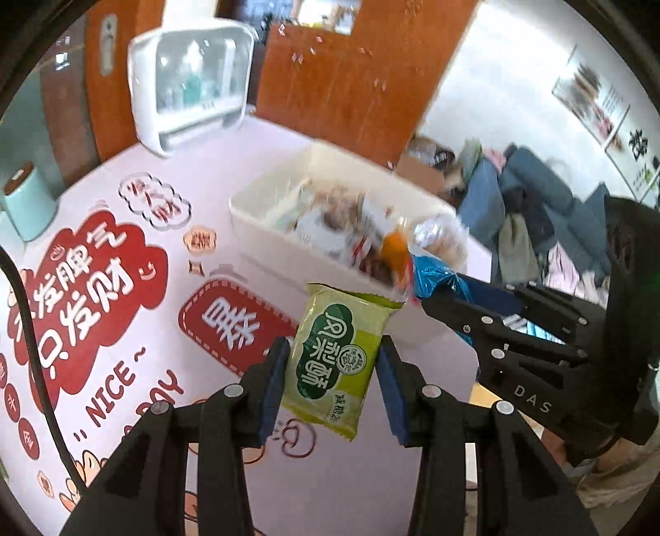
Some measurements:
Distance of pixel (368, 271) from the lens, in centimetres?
30.2 centimetres
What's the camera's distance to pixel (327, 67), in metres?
1.357 metres
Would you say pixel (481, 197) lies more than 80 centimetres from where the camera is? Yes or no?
yes
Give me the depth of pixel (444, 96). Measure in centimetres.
137.0 centimetres
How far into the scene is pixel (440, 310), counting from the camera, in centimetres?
13.7 centimetres
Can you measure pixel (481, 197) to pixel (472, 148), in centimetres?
58.7 centimetres
